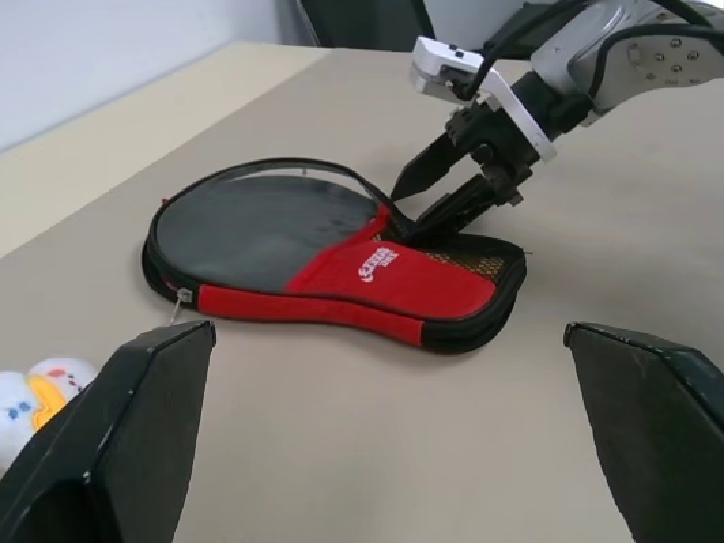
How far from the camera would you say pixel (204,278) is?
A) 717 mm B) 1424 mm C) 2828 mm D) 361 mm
D
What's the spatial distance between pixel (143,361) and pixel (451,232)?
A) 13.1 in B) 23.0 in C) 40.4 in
A
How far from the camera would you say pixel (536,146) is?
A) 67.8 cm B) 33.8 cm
B
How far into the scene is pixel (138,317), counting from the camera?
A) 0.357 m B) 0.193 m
A
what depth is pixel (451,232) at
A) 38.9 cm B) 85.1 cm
A
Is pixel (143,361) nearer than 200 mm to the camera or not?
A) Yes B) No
A
